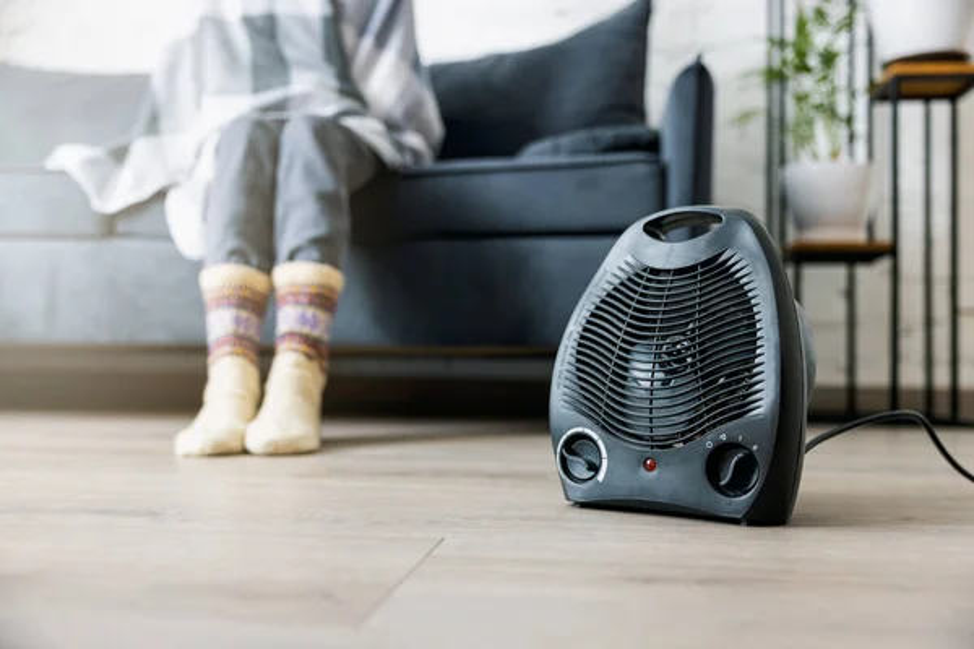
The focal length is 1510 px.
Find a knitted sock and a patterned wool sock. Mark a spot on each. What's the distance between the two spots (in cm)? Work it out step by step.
Knitted sock: pixel (228, 359), depth ≈ 209.1 cm
Patterned wool sock: pixel (297, 361), depth ≈ 209.4 cm
Gap in the image plane ≈ 9.6 cm
Depth gap = 209.4 - 209.1 = 0.3 cm
Straight-line distance = √(gap in the image plane² + depth gap²) = √(9.6² + 0.3²) = 9.6 cm
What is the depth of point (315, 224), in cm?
213.2
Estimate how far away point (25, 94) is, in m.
3.247
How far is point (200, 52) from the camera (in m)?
2.670
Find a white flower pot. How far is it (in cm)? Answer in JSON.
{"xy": [828, 198], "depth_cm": 273.2}
